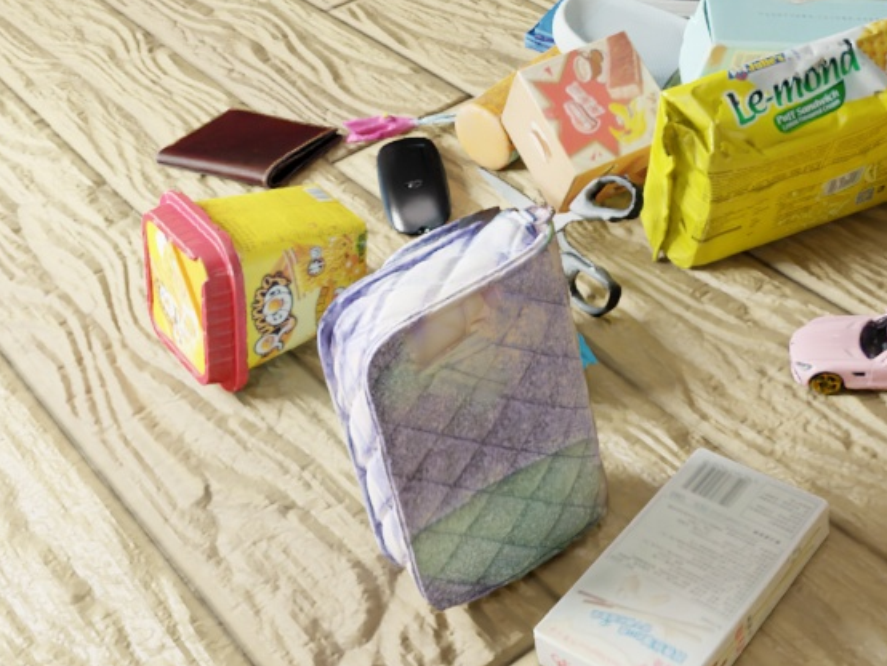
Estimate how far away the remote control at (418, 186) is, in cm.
113.6
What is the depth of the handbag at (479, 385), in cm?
77.5
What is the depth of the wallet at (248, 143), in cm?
121.0
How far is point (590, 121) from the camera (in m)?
1.048
